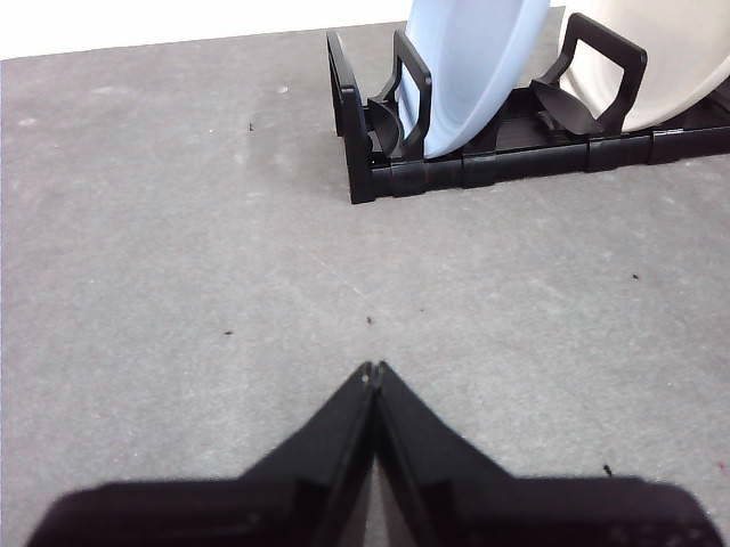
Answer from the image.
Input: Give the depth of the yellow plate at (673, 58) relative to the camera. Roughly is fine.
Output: 36cm
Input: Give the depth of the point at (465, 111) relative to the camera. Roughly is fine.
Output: 33cm
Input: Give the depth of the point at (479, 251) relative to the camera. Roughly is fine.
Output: 30cm
